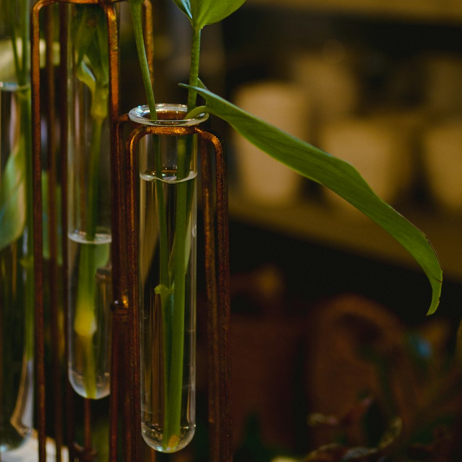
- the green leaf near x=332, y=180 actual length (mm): 123
